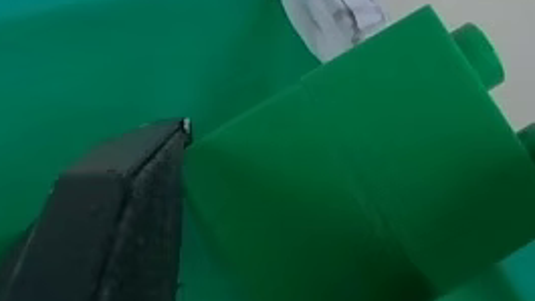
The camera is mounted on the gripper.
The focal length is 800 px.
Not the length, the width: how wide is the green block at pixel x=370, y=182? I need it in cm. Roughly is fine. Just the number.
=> 4
